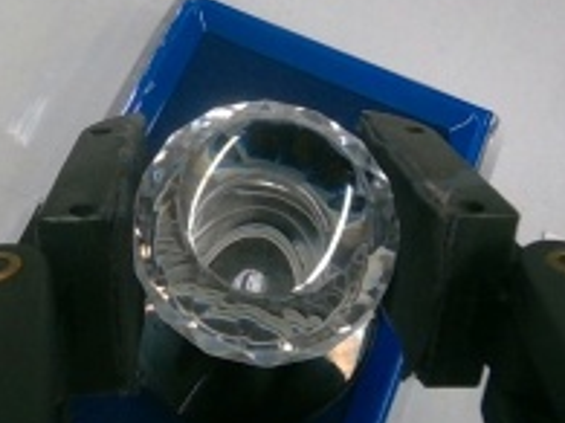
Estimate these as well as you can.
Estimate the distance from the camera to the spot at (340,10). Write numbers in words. seven inches
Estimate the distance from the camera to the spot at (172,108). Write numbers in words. six inches
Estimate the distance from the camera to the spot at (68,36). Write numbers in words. seven inches
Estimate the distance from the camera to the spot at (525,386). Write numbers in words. three inches
